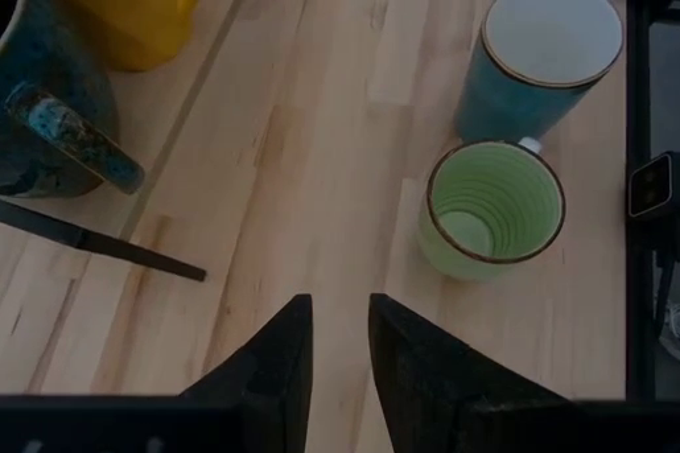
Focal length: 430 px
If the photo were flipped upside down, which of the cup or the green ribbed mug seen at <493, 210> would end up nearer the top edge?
the green ribbed mug

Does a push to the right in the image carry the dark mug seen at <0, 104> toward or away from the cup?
toward

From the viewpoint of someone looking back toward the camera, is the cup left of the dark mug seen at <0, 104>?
yes

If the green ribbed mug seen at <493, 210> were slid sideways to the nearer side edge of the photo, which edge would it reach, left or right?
right

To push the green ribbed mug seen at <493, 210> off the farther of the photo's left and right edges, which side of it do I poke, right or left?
right

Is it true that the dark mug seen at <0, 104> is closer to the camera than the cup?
yes

